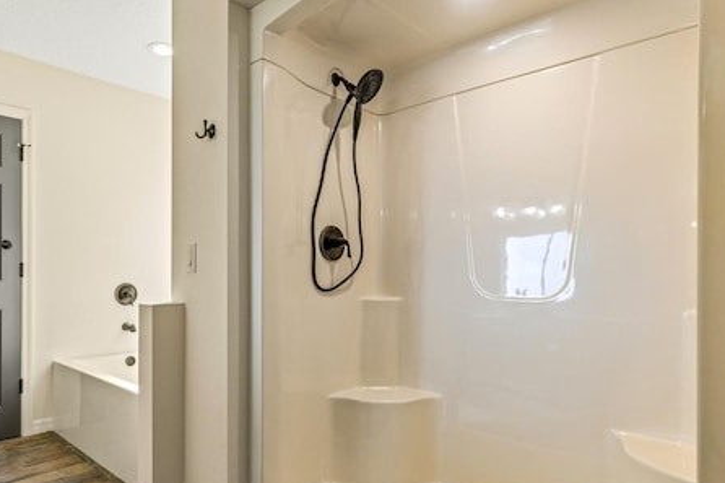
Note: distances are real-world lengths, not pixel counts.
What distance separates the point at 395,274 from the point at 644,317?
1.04 meters

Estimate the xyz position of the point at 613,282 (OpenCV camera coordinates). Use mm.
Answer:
(916, 162, 1840)

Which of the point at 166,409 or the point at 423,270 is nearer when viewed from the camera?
the point at 166,409

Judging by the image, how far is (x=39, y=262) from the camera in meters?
2.75

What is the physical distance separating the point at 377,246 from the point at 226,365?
1044 mm

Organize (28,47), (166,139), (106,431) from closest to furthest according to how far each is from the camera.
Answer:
1. (106,431)
2. (28,47)
3. (166,139)

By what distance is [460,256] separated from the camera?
86.0 inches

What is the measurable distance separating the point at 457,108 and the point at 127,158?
2.37 metres

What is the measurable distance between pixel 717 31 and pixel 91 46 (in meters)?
2.97

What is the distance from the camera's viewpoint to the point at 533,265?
2007 mm

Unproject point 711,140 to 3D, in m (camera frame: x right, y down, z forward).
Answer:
(0.56, -0.16, 0.86)

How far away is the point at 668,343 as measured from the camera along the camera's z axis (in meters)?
1.72

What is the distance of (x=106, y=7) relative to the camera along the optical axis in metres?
2.33

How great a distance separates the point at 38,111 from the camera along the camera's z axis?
2.82m

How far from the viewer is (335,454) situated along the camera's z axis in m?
2.05

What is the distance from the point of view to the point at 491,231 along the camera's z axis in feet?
6.95

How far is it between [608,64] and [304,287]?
4.72ft

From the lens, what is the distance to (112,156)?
3.18m

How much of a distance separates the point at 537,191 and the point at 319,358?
116 cm

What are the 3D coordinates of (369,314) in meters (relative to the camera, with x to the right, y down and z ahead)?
(0.03, 0.38, 2.33)

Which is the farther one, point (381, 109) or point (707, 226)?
point (381, 109)

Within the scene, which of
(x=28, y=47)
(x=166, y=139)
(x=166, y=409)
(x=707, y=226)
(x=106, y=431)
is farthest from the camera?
(x=166, y=139)
